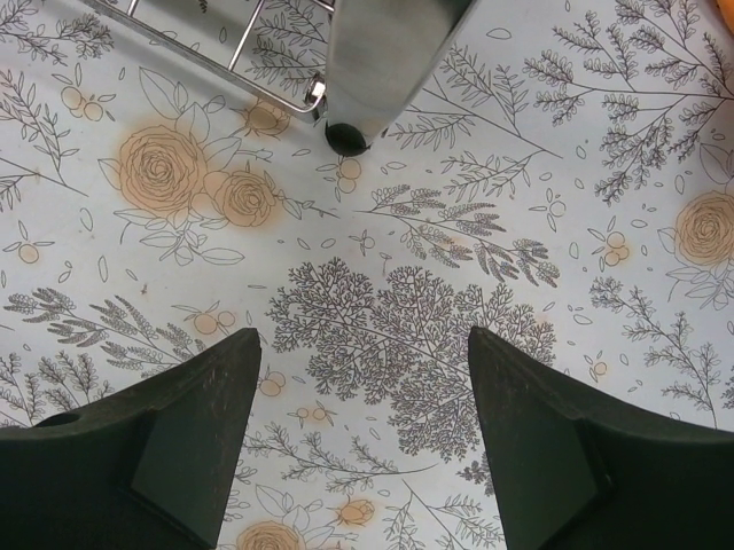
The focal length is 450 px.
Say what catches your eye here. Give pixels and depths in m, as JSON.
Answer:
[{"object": "floral table cover", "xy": [401, 311], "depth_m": 0.234}]

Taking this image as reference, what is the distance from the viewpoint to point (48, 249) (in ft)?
0.707

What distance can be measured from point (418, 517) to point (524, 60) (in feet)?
0.832

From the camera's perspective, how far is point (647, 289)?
0.241 metres

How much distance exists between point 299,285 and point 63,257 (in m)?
0.115

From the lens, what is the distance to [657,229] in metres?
0.233

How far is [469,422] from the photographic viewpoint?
252mm

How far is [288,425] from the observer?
0.805 ft

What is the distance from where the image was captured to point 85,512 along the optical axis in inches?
2.41

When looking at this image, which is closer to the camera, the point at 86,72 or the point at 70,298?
the point at 86,72

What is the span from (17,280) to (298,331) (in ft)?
0.456

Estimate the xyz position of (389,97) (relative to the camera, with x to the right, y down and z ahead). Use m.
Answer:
(0.005, -0.042, 0.103)

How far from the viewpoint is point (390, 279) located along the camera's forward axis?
0.230 meters

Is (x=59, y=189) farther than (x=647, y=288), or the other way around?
(x=647, y=288)

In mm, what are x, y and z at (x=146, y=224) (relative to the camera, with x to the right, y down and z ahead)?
(-107, -27, 216)

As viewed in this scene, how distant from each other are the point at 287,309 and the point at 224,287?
3.3 centimetres

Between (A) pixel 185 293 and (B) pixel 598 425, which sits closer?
(B) pixel 598 425

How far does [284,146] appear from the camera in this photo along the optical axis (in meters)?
0.212
